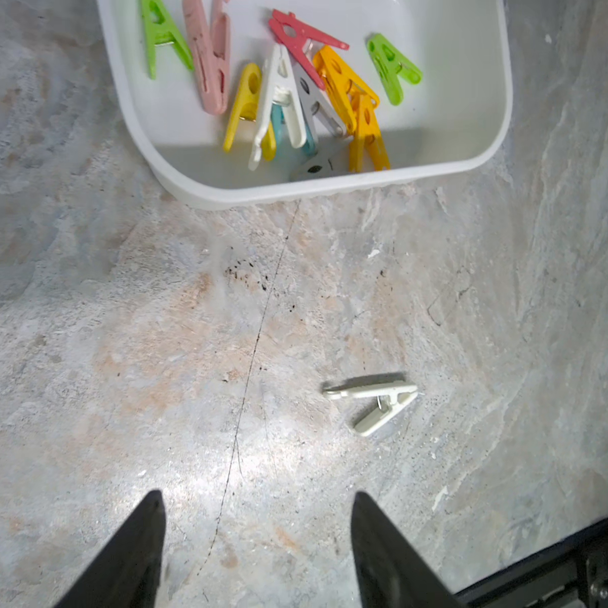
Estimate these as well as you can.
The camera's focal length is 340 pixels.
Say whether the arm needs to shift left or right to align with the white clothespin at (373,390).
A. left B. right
B.
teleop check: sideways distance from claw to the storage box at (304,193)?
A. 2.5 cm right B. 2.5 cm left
A.
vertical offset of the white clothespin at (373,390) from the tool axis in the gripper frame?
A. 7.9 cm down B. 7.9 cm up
A.
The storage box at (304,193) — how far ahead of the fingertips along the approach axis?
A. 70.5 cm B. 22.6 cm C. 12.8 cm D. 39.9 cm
C.
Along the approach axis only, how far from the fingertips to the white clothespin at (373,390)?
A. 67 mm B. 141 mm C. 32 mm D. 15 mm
B.
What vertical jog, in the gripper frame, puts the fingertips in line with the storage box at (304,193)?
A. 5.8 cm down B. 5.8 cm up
B.
